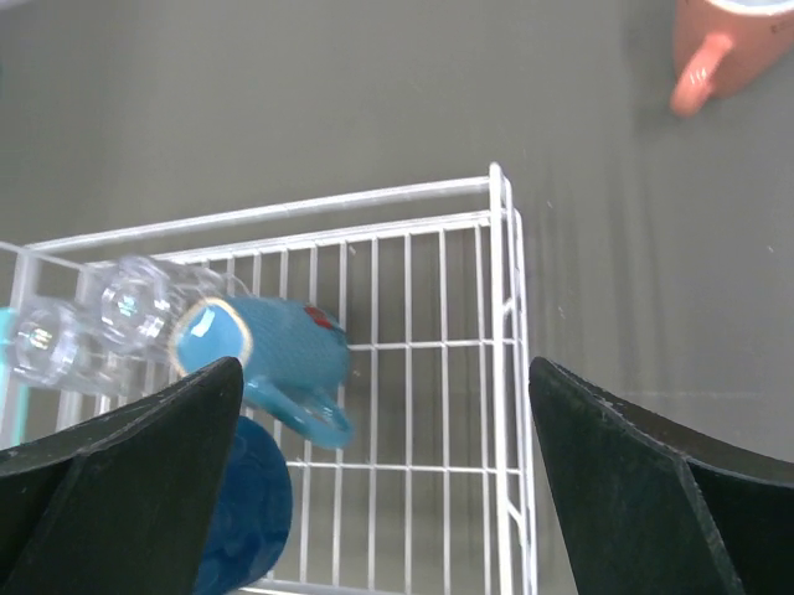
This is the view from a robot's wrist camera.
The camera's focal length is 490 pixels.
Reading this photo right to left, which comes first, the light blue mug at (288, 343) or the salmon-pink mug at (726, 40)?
the salmon-pink mug
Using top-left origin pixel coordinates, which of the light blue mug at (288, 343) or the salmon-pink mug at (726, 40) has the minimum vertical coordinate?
the salmon-pink mug
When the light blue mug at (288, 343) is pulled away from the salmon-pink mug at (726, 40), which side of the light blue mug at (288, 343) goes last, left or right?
right
